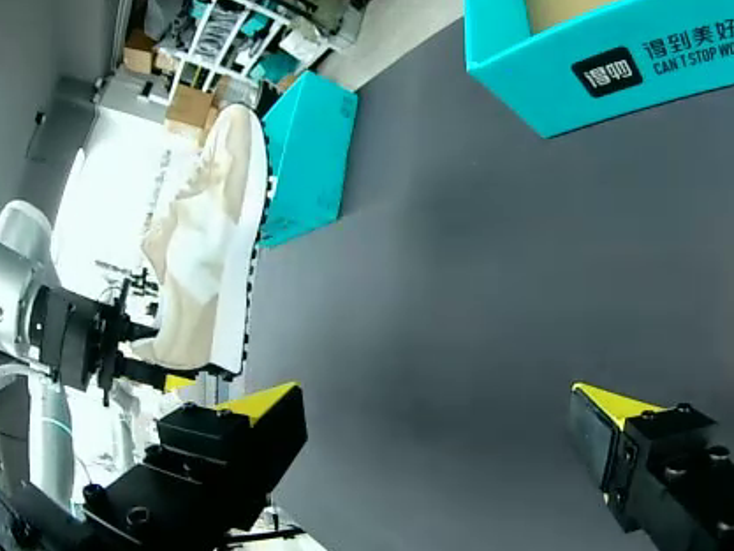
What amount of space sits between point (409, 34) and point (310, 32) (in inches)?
47.97

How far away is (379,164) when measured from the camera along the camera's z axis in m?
0.631

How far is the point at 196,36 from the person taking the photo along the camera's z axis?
2926mm

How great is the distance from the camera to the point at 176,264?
1.029 ft

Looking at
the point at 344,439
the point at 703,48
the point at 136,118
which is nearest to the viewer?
the point at 703,48

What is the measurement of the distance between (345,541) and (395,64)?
0.922 meters

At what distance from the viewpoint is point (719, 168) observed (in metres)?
0.198

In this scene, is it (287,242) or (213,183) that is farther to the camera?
(287,242)

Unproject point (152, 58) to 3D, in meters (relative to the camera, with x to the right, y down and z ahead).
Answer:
(-2.926, -2.634, 3.569)

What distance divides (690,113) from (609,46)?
0.113 meters

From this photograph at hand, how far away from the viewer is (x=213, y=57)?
332.3cm

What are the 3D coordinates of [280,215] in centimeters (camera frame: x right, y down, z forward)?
(-17.5, -11.7, 72.2)

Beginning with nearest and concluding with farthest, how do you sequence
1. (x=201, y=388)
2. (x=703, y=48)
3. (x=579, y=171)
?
(x=703, y=48)
(x=579, y=171)
(x=201, y=388)

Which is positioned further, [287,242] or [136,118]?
[136,118]

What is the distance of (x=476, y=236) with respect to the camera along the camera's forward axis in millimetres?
424

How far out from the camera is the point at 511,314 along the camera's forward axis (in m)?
0.367

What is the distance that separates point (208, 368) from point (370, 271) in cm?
31.3

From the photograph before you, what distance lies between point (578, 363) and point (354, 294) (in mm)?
390

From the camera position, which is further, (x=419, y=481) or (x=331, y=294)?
(x=331, y=294)

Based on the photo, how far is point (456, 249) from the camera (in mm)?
448

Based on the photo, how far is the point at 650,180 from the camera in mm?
256

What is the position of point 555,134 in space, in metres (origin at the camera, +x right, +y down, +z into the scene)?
(0.203, -0.156, 0.348)

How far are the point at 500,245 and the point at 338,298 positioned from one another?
33.8cm
